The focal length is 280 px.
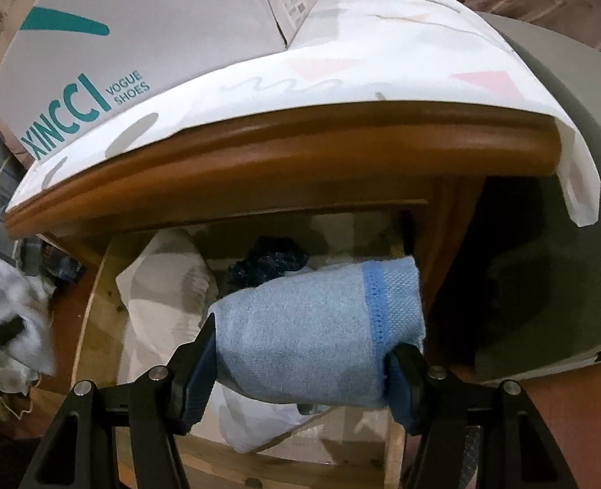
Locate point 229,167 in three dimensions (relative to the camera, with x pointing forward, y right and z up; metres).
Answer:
(0.094, -0.025, 0.028)

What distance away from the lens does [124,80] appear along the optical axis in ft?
0.399

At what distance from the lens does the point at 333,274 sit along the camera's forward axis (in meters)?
0.110

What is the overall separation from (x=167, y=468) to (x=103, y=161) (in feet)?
0.429

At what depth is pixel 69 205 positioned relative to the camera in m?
0.125

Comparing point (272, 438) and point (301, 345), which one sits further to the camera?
point (272, 438)

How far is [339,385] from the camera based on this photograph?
9.2cm

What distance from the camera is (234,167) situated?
0.094 meters

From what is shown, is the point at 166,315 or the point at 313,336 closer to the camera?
the point at 313,336

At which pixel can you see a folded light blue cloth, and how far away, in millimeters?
[312,333], 98 millimeters

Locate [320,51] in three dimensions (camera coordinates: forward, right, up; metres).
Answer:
(0.097, 0.009, 0.082)

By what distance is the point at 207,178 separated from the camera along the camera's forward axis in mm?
99

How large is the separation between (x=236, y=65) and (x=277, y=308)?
0.380ft

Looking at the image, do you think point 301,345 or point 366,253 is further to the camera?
point 366,253

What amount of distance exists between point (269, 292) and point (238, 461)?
18.7 centimetres

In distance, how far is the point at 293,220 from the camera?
1.135 feet

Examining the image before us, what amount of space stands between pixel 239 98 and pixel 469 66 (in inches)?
3.30

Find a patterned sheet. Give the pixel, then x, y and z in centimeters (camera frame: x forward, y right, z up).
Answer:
[388,59], at (8.0, 3.2, 6.7)

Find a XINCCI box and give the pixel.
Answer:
(155, 19)

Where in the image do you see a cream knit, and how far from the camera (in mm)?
(164, 274), 283 mm

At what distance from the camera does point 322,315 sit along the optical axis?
100 mm
